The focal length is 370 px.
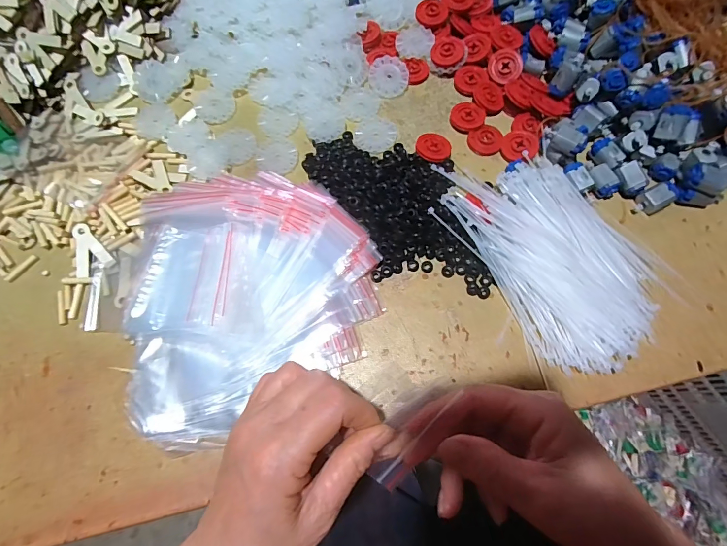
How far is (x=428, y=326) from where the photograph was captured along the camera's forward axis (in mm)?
294

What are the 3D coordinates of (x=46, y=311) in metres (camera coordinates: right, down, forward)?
(-0.261, 0.031, 0.306)

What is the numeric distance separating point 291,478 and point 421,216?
0.694 feet

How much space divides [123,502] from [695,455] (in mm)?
1067

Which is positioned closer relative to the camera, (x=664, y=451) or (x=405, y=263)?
(x=405, y=263)

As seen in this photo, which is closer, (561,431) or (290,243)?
(561,431)

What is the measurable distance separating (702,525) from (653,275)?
34.23 inches

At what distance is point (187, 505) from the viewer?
256mm

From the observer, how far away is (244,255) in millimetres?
306

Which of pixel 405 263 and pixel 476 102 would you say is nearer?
pixel 405 263

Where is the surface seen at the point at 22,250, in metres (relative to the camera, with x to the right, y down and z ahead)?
(-0.300, -0.020, 0.326)

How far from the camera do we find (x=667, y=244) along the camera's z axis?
0.309 m

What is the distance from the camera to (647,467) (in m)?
0.789

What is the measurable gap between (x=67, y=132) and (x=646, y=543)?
530mm

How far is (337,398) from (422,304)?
0.127 meters

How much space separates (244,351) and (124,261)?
0.457 feet

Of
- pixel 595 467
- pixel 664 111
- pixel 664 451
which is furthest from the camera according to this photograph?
pixel 664 451

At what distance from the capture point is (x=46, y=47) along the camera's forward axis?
35.9cm

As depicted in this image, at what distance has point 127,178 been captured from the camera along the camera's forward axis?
0.338 m

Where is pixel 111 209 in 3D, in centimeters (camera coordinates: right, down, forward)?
(-22.2, -5.6, 32.7)

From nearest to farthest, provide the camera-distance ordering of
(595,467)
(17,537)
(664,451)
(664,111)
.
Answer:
(595,467) < (17,537) < (664,111) < (664,451)

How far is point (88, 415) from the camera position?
11.07 inches

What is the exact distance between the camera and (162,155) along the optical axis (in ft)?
1.158
